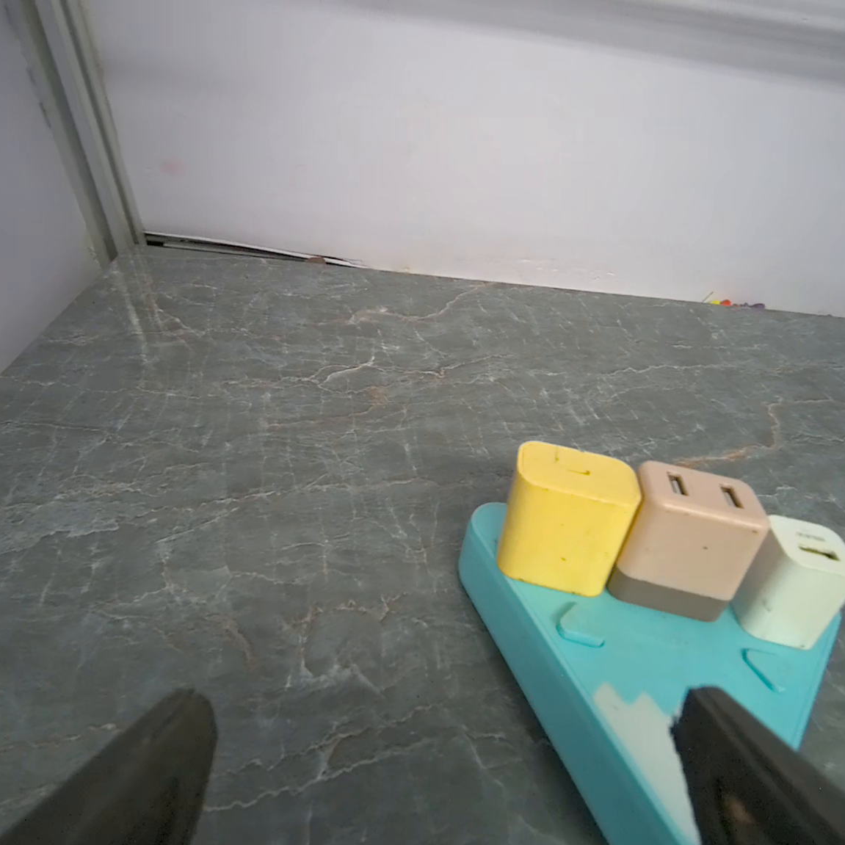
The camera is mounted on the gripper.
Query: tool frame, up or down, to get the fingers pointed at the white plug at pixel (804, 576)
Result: down
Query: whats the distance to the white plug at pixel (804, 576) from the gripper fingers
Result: 13.9 cm
